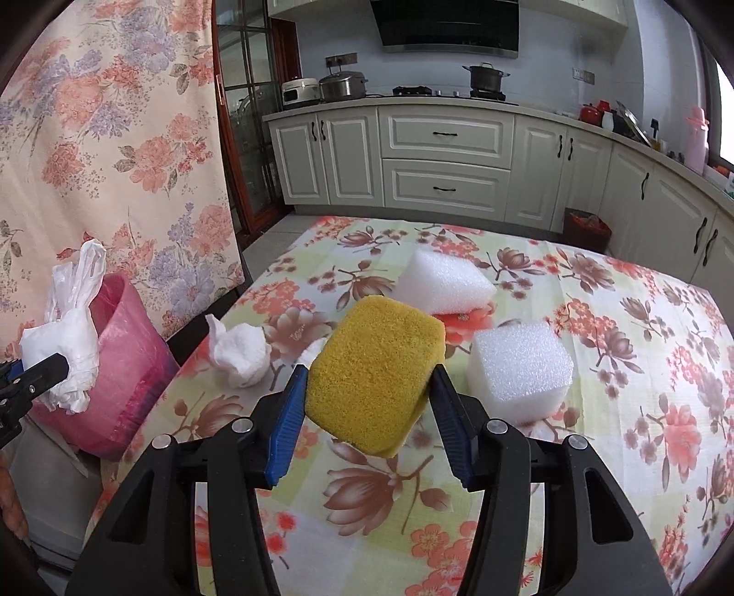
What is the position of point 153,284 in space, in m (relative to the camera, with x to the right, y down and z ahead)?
(-0.425, -0.037, 0.440)

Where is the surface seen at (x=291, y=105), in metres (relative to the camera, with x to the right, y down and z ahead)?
(-0.530, -1.354, 1.546)

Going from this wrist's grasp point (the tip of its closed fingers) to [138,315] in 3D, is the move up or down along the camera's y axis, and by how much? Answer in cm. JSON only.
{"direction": "up", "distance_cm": 2.2}

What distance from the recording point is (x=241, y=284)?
72.6 cm

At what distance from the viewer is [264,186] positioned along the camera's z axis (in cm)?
192.6

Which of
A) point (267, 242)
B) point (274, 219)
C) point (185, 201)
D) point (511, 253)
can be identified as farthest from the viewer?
point (274, 219)

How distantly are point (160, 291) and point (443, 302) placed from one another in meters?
0.533

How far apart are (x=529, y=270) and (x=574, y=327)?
10.0 cm

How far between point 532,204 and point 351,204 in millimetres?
1121

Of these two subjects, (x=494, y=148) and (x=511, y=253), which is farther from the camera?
(x=494, y=148)

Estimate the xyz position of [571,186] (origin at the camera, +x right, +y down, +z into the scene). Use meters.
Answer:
(1.109, -0.635, 1.157)

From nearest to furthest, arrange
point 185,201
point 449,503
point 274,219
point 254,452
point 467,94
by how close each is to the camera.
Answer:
point 254,452 → point 449,503 → point 185,201 → point 467,94 → point 274,219

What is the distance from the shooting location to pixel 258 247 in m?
1.720

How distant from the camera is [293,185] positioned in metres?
1.803

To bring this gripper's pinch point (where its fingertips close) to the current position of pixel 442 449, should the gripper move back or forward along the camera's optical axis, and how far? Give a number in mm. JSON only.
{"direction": "forward", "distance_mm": 47}

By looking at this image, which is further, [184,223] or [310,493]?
[184,223]

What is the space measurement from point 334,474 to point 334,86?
187.5 cm

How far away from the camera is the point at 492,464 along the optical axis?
0.210 feet

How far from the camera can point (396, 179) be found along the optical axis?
1.543 metres

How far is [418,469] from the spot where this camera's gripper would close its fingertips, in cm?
9.2

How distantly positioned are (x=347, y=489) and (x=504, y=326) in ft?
0.665

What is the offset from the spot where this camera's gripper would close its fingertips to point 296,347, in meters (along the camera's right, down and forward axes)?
(-0.070, 0.006, 0.132)

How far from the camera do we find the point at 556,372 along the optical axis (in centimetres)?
15.2

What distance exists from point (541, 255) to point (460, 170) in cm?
125.6

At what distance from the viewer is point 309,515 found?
0.147 meters

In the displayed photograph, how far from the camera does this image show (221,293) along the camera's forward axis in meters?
0.631

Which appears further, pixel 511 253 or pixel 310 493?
pixel 511 253
